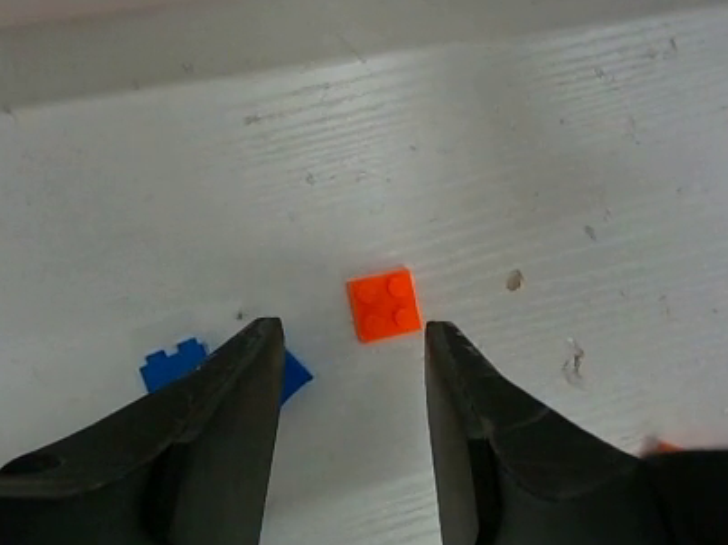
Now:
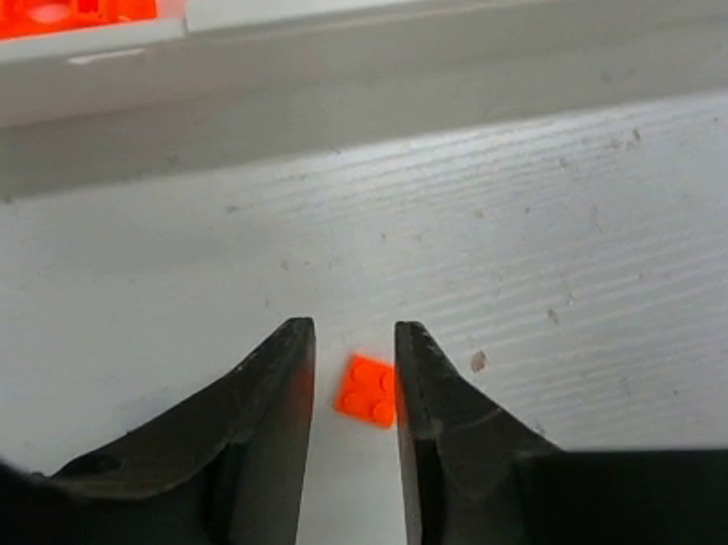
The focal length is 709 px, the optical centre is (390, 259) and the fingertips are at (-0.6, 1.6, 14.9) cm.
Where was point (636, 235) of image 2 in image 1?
[674, 148]
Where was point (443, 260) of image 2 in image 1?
[475, 174]
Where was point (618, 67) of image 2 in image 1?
out of view
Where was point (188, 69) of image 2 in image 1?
out of view
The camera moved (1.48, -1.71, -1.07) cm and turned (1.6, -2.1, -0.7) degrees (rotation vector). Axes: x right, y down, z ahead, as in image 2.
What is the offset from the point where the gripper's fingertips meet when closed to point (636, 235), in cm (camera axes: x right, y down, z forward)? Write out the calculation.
In image 1: (674, 148)
Lens distortion: small
Without the rotation = (674, 148) rotated by (-1.6, 2.1, 0.7) degrees = (705, 170)
Parallax in x = 705 - 636 = 69 px
Pixels from centre = 705 - 390 = 315 px
Depth = (focal length * move right - pixels from centre * move ahead) / parallax = (709 * 1.48 - 315 * (-1.07)) / 69 = (1049.32 - (-337.05)) / 69 = 1386.37 / 69 = 20.1 cm
Right of the camera = (x - centre x) * depth / focal length = (636 - 390) * 20.1 / 709 = 7.0 cm
Down from the camera = (y - centre y) * depth / focal length = (235 - 259) * 20.1 / 709 = -0.7 cm
From the fingertips = (right, down, depth) - fingertips = (7.0, -0.7, 20.1) - (-0.6, 1.6, 14.9) = (7.6, -2.3, 5.2) cm
Would closing now pinch that exact spot? no
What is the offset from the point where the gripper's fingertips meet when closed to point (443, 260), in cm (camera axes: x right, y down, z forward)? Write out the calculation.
In image 1: (475, 174)
Lens distortion: small
Without the rotation = (475, 174) rotated by (-1.6, 2.1, 0.7) degrees = (502, 195)
Parallax in y = 195 - 260 = -65 px
Pixels from centre = 195 - 259 = -64 px
Depth = (focal length * move down - pixels from centre * move ahead) / parallax = (709 * (-1.71) - (-64) * (-1.07)) / (-65) = (-1212.39 - 68.48) / (-65) = -1280.87 / (-65) = 19.7 cm
Right of the camera = (x - centre x) * depth / focal length = (443 - 390) * 19.7 / 709 = 1.5 cm
Down from the camera = (y - centre y) * depth / focal length = (260 - 259) * 19.7 / 709 = 0.0 cm
From the fingertips = (right, down, depth) - fingertips = (1.5, 0.0, 19.7) - (-0.6, 1.6, 14.9) = (2.1, -1.6, 4.8) cm
Would closing now pinch that exact spot? no
